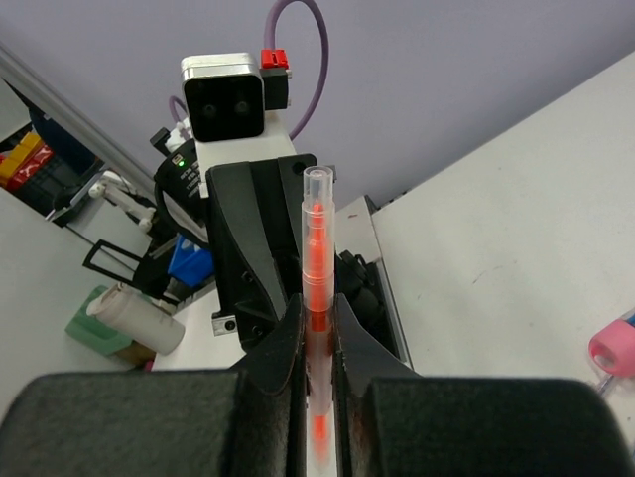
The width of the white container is 8 cm.
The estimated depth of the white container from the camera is 79 cm.
